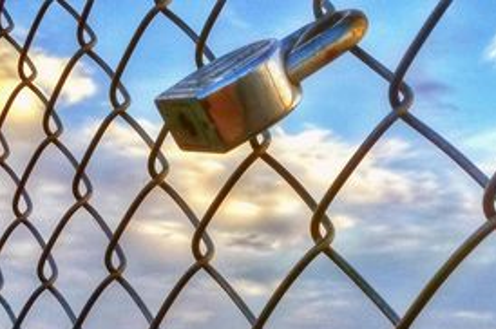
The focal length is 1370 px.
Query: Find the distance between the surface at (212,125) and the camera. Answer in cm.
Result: 43.8
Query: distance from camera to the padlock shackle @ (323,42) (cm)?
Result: 43.5
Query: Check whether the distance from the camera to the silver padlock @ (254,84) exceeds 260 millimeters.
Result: yes
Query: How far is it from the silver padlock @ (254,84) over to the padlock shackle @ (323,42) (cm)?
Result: 2.6
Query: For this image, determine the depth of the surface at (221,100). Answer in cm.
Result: 43.3
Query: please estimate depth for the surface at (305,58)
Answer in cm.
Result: 43.5
